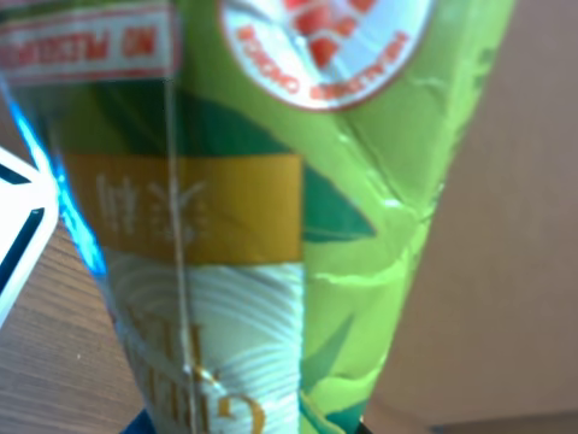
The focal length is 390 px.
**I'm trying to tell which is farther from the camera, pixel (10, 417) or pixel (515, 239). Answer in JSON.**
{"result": "pixel (515, 239)"}

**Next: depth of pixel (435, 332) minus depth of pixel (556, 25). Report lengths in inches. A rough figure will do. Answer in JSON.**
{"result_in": 10}

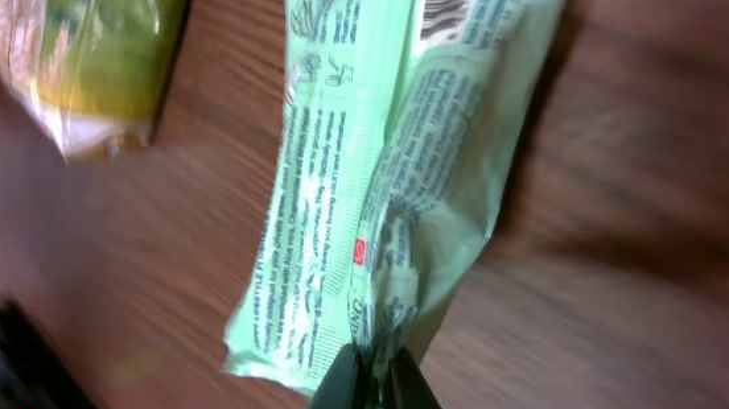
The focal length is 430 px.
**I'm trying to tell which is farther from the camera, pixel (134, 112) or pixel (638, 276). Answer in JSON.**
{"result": "pixel (134, 112)"}

